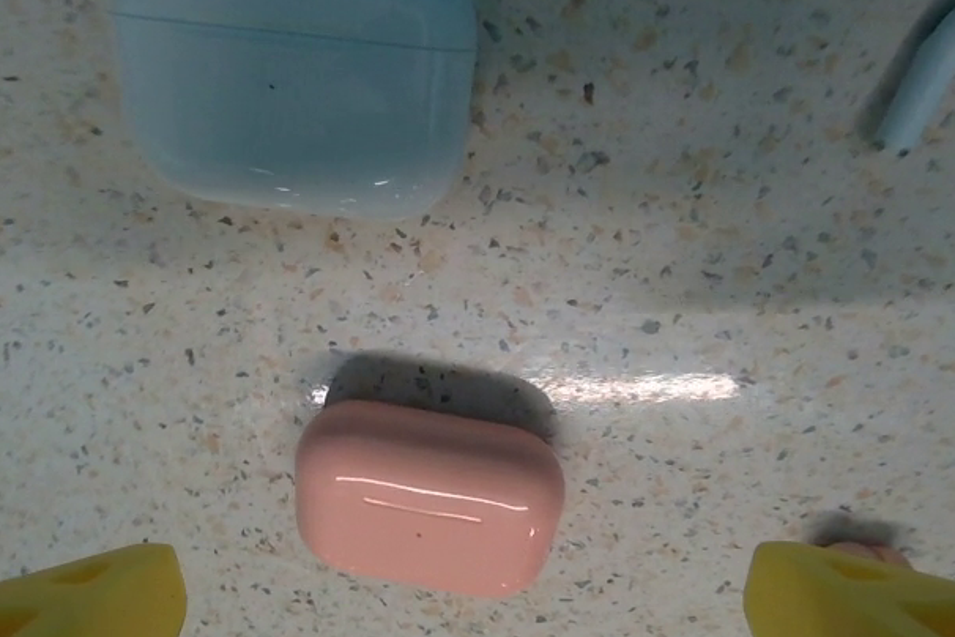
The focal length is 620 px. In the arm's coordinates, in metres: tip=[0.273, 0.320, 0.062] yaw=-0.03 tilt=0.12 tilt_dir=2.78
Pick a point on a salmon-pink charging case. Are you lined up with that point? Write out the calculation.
Salmon-pink charging case: pixel (431, 500)
Spot straight below the gripper: (482, 428)
Error right in the image ≈ -0.010 m
Error up in the image ≈ -0.012 m
Image right, in the arm's axes = (cos(yaw), sin(yaw)) = (cos(-0.03), sin(-0.03)) = (1.000, -0.030)
Image up, in the arm's axes = (-sin(yaw), cos(yaw)) = (0.030, 1.000)
Move = error right × image right + error up × image up = -0.010 × (1.000, -0.030) + (-0.012) × (0.030, 1.000) = (-0.010, -0.012) m
Goal = tip + move = (0.273, 0.320) + (-0.010, -0.012) = (0.263, 0.308) m
Distance to move = √((-0.010)² + (-0.012)²) = 0.016 m
Lined up (within 0.02 m)? 0.016 < 0.02, so yes
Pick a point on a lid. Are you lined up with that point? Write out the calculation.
Lid: pixel (407, 3)
Spot straight below the gripper: (482, 428)
Error right in the image ≈ -0.010 m
Error up in the image ≈ 0.079 m
Image right, in the arm's axes = (cos(yaw), sin(yaw)) = (cos(-0.03), sin(-0.03)) = (1.000, -0.030)
Image up, in the arm's axes = (-sin(yaw), cos(yaw)) = (0.030, 1.000)
Move = error right × image right + error up × image up = -0.010 × (1.000, -0.030) + 0.079 × (0.030, 1.000) = (-0.008, 0.079) m
Goal = tip + move = (0.273, 0.320) + (-0.008, 0.079) = (0.265, 0.399) m
Distance to move = √((-0.008)² + 0.079²) = 0.079 m
Lined up (within 0.02 m)? 0.079 ≥ 0.02, so no
